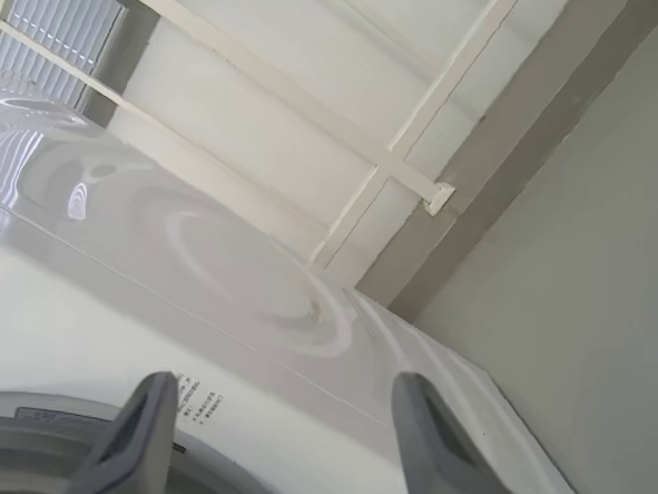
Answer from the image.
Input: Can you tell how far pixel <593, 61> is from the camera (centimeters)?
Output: Close to 103.4 centimeters.
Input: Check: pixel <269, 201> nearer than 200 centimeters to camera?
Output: yes
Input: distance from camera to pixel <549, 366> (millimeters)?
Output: It's about 782 millimeters away.
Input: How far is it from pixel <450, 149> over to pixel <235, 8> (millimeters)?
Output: It's about 536 millimeters.
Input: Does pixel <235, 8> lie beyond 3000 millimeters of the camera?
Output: no
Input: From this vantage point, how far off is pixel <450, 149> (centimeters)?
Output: 126.6 centimeters, roughly.
